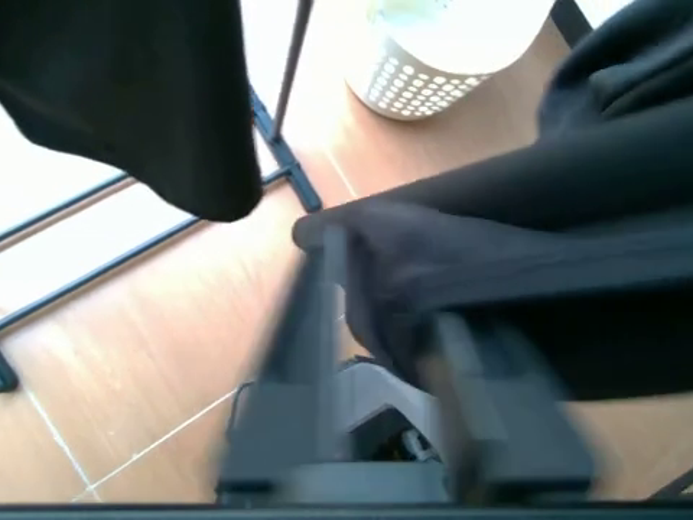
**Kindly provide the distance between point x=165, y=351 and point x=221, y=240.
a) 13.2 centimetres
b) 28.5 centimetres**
b) 28.5 centimetres

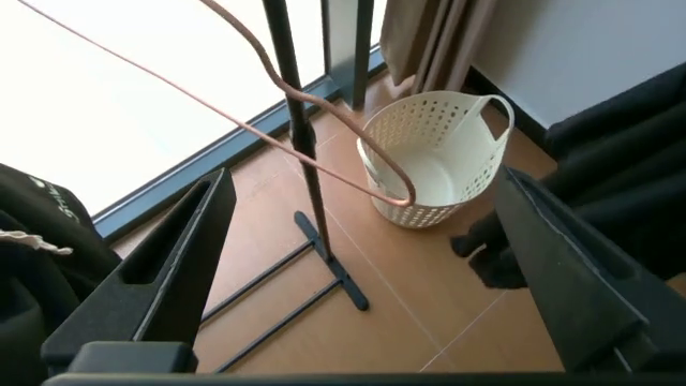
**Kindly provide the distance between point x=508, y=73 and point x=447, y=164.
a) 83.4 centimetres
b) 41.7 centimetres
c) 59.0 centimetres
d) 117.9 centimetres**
b) 41.7 centimetres

